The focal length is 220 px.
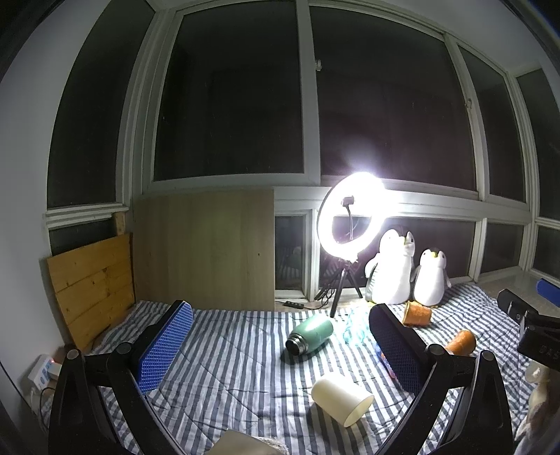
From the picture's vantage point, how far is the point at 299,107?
0.670m

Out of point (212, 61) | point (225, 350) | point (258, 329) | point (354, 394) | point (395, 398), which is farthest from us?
point (212, 61)

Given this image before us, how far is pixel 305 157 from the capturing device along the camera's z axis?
0.686 meters

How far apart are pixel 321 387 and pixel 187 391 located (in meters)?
0.261

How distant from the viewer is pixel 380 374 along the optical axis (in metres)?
0.365

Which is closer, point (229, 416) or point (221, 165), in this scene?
point (229, 416)

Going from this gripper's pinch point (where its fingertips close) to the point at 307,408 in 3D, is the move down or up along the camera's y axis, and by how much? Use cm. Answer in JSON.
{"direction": "down", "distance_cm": 27.4}

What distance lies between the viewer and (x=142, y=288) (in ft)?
2.221

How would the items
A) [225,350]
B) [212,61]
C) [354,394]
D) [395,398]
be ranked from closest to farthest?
[354,394], [395,398], [225,350], [212,61]

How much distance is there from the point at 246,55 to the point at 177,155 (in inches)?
19.61

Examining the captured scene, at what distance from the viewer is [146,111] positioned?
0.641 meters

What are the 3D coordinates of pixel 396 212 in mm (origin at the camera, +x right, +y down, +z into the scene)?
(422, -95, 707)

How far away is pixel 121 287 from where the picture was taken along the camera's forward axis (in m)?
0.604

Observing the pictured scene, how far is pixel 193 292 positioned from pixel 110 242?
345 millimetres

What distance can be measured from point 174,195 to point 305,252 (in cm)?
50.7

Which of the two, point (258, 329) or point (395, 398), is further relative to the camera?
point (258, 329)

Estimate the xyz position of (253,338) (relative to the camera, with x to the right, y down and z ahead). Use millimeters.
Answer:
(-72, 266, 530)

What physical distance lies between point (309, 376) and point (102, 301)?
63.8cm

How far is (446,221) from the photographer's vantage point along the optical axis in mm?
757

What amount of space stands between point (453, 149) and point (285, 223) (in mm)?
875

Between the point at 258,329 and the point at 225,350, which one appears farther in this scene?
the point at 258,329

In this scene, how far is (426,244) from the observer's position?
778mm

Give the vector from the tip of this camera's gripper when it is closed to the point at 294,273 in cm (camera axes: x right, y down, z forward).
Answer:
(5.5, 9.6, 67.9)

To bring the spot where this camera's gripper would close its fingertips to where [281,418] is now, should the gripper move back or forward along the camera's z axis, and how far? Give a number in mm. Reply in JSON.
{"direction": "forward", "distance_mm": 147}

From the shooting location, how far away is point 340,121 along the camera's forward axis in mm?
699

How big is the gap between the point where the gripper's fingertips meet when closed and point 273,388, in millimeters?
347

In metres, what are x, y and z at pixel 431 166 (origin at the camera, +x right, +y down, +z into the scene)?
(0.644, -0.308, 0.720)
